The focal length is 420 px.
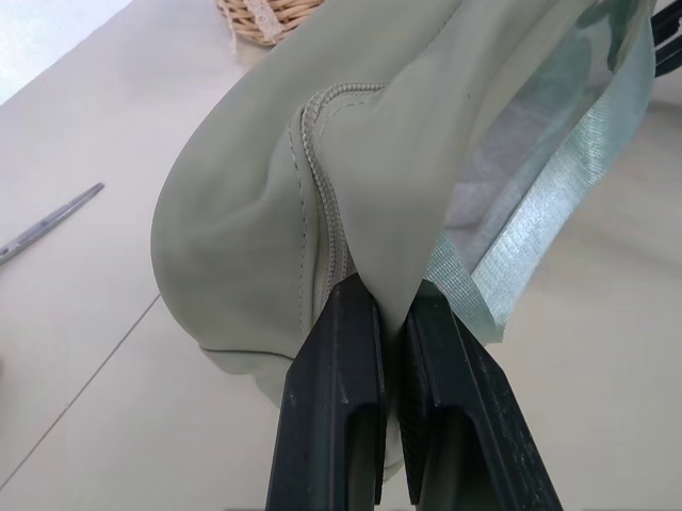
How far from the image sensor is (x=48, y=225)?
0.331 meters

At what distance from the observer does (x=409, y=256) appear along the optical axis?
73mm

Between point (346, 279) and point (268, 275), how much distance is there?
3.0 cm

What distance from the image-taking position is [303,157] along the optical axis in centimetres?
9.1

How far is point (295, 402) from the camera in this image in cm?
6.1

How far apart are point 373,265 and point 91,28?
636mm

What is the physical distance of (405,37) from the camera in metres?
0.114

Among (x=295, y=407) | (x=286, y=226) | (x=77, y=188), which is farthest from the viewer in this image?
(x=77, y=188)

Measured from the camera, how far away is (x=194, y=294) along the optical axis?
11.5 cm

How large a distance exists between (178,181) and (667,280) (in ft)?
0.705

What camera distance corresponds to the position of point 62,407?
0.243 m

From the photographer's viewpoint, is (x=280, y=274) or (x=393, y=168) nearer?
(x=393, y=168)

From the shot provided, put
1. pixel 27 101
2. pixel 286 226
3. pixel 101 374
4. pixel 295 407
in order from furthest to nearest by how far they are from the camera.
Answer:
pixel 27 101
pixel 101 374
pixel 286 226
pixel 295 407

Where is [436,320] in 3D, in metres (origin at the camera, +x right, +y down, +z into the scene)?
(0.015, 0.010, 0.069)

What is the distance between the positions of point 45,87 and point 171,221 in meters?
0.513

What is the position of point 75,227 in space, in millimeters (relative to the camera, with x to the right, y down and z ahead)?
(-209, -23, 328)

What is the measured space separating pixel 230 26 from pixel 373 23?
1.152 ft

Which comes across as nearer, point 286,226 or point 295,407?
point 295,407

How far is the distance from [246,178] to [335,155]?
0.027 meters

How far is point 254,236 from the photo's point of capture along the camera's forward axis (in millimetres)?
99

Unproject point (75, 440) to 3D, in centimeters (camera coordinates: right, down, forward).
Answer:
(-14.7, 10.2, 23.0)

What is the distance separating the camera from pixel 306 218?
0.315ft
